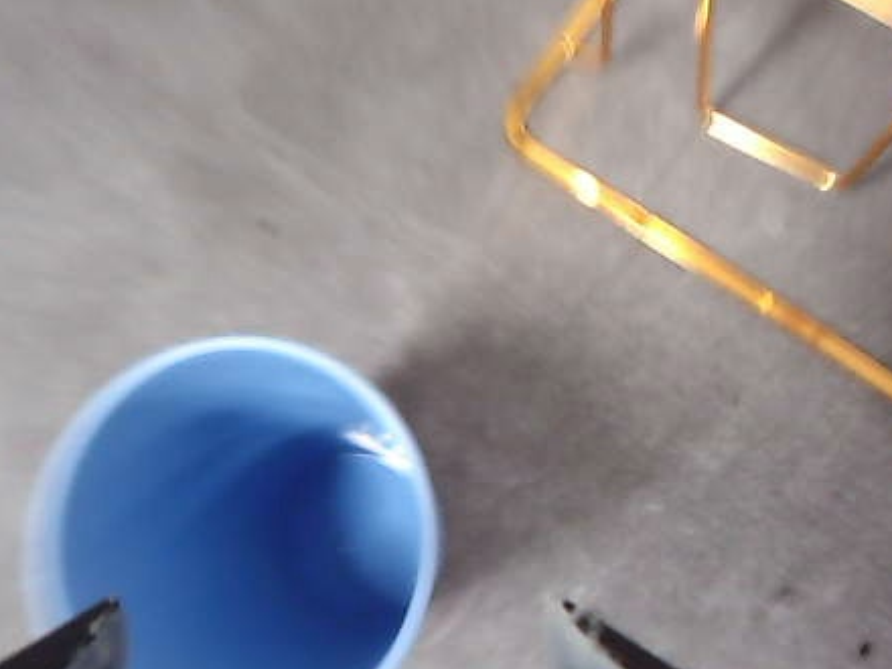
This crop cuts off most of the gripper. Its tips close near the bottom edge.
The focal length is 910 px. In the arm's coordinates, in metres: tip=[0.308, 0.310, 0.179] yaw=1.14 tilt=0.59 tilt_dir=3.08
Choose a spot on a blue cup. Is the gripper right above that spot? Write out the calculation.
Blue cup: at (236, 489)
Going straight down, the gripper lands at: (471, 634)
Offset right in the picture ~ -0.062 m
Offset up in the picture ~ 0.040 m
Picture right, in the arm's axes = (cos(yaw), sin(yaw)) = (cos(1.14), sin(1.14)) = (0.418, 0.909)
Picture up, in the arm's axes = (-sin(yaw), cos(yaw)) = (-0.909, 0.418)
Move = offset right * picture right + offset up * picture up = -0.062 * (0.418, 0.909) + 0.040 * (-0.909, 0.418) = (-0.062, -0.040) m
New position = tip + move = (0.308, 0.310) + (-0.062, -0.040) = (0.246, 0.270) m
Length of the move = sqrt((-0.062)**2 + (-0.040)**2) = 0.074 m
Lined up (within 0.02 m)? 0.074 >= 0.02, so no
